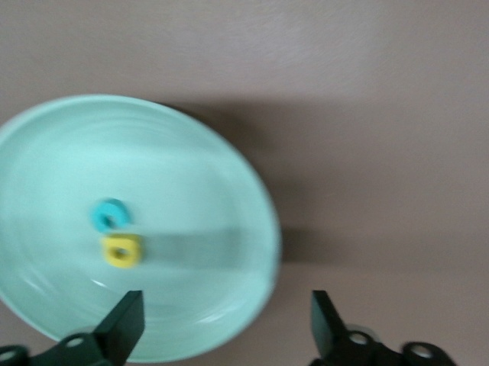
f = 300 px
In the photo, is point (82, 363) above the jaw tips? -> no
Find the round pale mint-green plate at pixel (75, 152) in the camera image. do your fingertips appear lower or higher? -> lower
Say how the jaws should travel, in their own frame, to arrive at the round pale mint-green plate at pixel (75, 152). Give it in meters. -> left 0.100 m / up 0.081 m / forward 0.031 m
